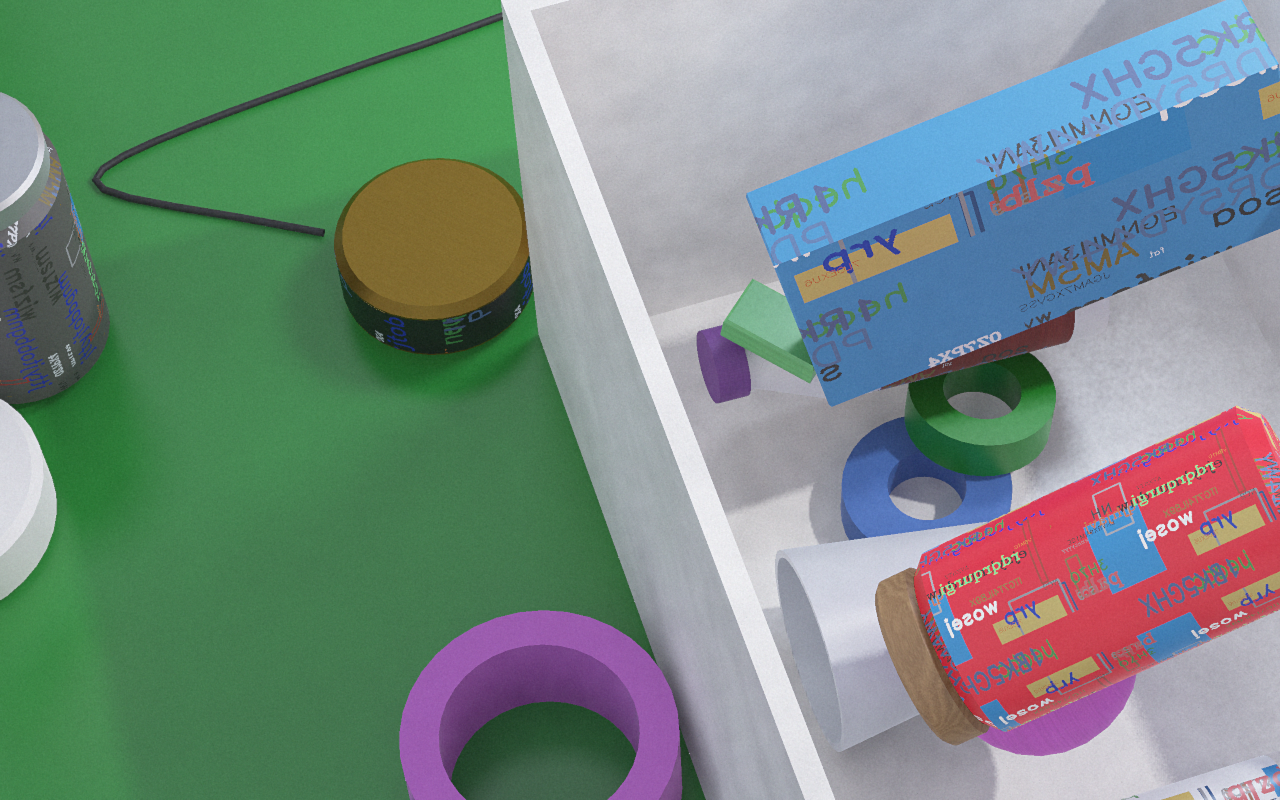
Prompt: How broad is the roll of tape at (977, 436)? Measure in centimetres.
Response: approx. 6.0 centimeters

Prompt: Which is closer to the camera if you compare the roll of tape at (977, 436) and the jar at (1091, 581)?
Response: the jar

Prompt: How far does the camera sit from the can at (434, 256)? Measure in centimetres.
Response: approx. 125.1 centimeters

